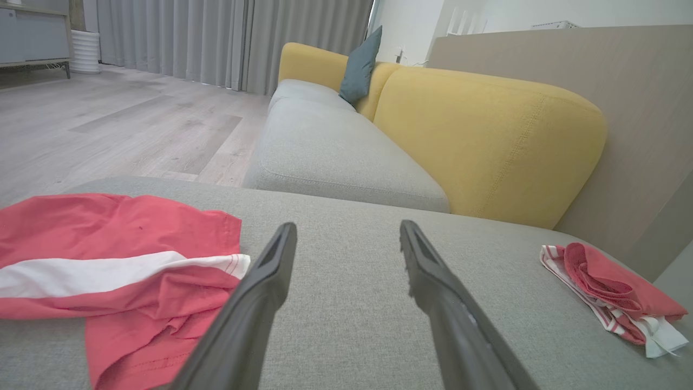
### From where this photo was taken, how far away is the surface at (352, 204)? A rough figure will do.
About 48 centimetres.

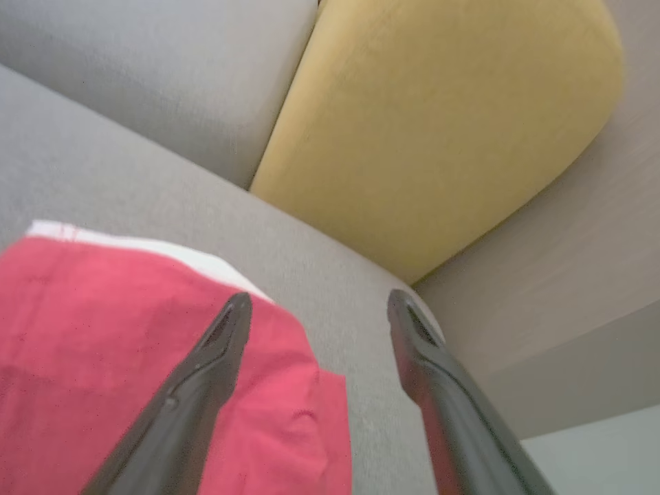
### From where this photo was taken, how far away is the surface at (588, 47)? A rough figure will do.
About 33 centimetres.

